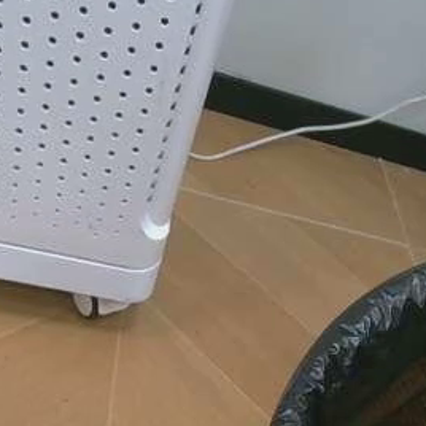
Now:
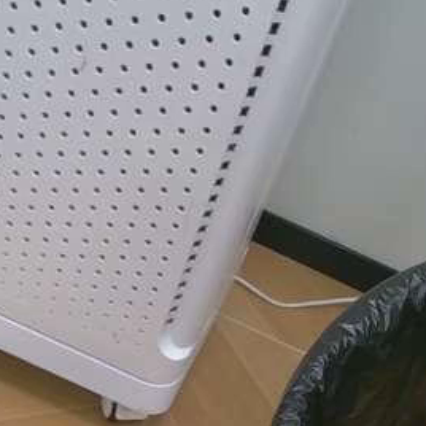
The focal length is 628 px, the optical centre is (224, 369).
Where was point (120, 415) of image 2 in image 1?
[103, 310]
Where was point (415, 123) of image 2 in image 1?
out of view
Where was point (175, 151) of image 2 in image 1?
[139, 2]
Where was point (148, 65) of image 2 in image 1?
out of view
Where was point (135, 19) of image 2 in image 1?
out of view
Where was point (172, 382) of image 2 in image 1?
[156, 263]
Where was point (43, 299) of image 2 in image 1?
[2, 205]
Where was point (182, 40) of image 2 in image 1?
out of view
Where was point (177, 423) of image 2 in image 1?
[155, 305]
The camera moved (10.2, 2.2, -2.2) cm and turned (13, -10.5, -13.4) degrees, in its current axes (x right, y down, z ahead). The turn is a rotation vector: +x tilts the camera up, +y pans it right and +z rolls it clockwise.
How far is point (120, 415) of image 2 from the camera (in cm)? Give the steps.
In image 1: (103, 310)
Lens distortion: small
Corrected for the turn = (103, 310) rotated by (-13, 10.5, 13.4) degrees = (219, 439)
Shift in x = 219 − 120 = 99 px
Pixels from centre = 219 − 224 = -5 px
Depth = (focal length × move right − pixels from centre × move ahead) / shift = (628 × 10.2 − (-5) × (-2.2)) / 99 = (6405.6 − 11) / 99 = 6394.6 / 99 = 64.6 cm
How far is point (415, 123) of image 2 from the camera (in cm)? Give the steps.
In image 1: out of view, so can't triangulate
Depth ≈ 88.9 cm
